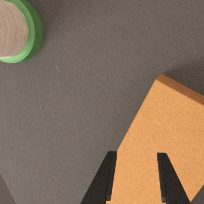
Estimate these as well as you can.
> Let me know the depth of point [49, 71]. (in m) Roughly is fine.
0.33 metres.
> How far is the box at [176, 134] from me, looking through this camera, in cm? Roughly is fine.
23 centimetres.
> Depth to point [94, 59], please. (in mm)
299 millimetres.
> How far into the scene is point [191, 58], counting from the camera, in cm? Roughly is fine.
25 centimetres.
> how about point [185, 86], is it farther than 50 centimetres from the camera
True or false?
False.
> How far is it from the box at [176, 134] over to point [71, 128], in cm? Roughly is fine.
17 centimetres.
